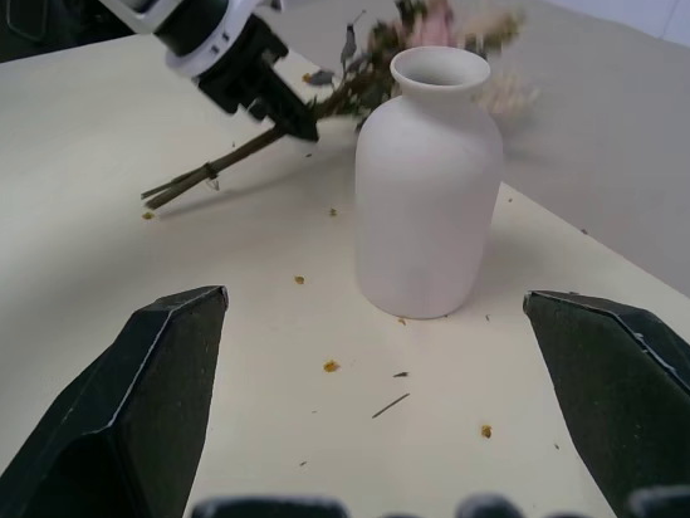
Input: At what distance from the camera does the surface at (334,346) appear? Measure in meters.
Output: Roughly 0.288 m from the viewpoint.
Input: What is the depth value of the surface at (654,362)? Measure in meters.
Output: Depth: 0.069 m.
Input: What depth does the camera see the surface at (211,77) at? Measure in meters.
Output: Approximately 0.314 m.
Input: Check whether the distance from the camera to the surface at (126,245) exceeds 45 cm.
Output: no
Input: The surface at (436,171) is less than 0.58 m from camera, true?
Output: yes
